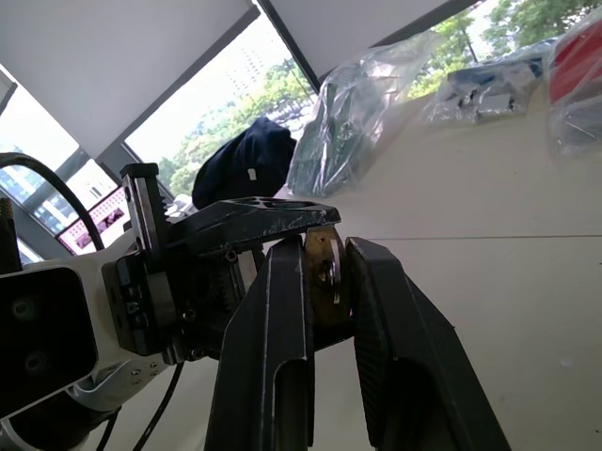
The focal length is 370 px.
Prompt: does the spot at (355, 304) exceed 100 millimeters in distance from the camera
Return JSON.
Response: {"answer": false}

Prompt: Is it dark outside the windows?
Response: No, it's daylight outside.

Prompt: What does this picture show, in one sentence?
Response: A tilted wrist-camera view of black gripper jaws over a light-coloured table, with plastic-wrapped items and bright windows in the background.

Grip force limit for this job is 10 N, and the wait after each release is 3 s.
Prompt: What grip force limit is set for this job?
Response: The grip force limit is 10 N.

Prompt: Camera-to-point at (335, 269) range, in millimeters? No need to be exact. Return JSON.
Response: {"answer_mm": 90}

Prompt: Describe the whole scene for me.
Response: A black gripper on a white robot arm is reaching over a pale tabletop, with a small brownish-gold piece between its fingers. Clear plastic bags and a dark blue fabric item sit further back on the table. Behind them, windows look out on green trees and buildings.

